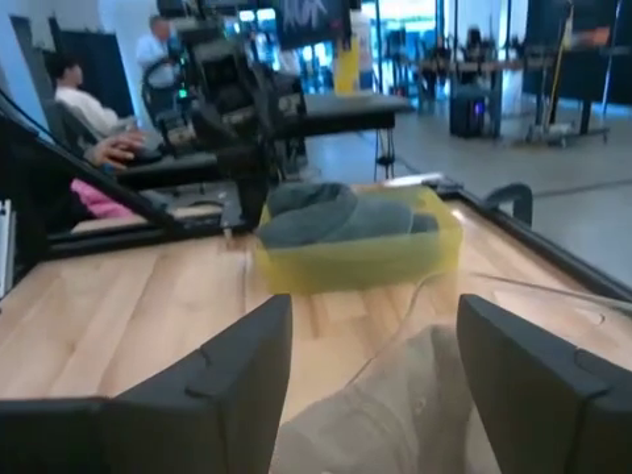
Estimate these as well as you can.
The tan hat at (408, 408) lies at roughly 7.6 in from the camera.
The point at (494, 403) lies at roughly 3.3 in from the camera.
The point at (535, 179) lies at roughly 133.7 in from the camera.
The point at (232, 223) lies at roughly 28.4 in from the camera.
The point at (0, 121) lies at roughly 24.0 in from the camera.
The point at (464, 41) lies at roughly 177.6 in from the camera.
